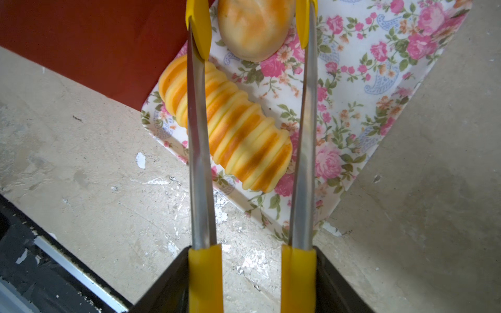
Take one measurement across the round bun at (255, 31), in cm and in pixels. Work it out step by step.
Physical span ≈ 6.5 cm
Edges: (219, 31), (288, 31)
Span in the image = 288 - 219 = 69 px
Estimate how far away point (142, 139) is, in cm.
20.0
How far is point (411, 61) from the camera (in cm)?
18.2
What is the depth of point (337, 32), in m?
0.187
